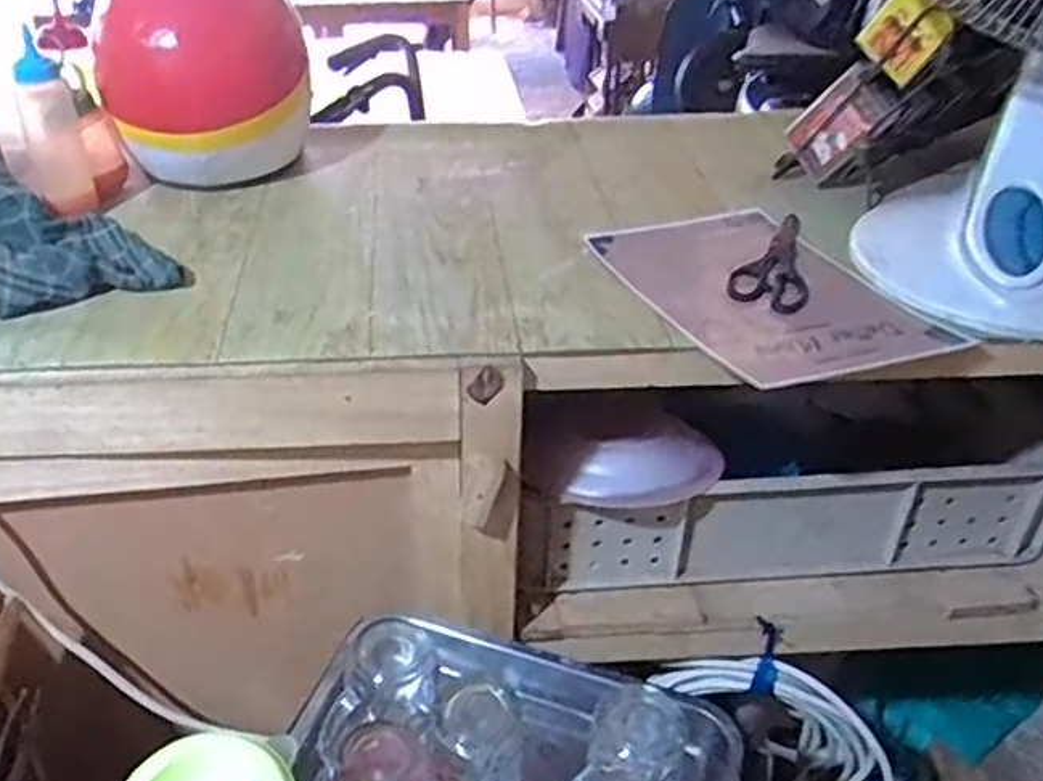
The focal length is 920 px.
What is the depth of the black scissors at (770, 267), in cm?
89.9
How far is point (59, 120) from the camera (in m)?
0.947
